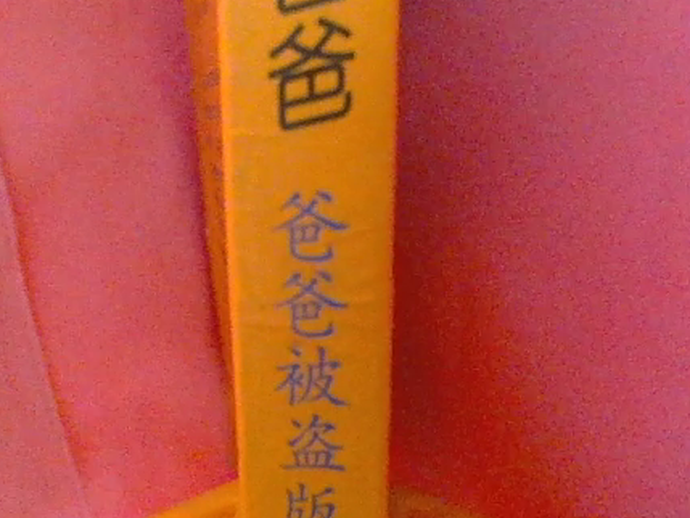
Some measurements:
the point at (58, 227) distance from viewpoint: 9.1 centimeters
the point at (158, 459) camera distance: 10.4 centimeters
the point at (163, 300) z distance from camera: 10.0 centimeters
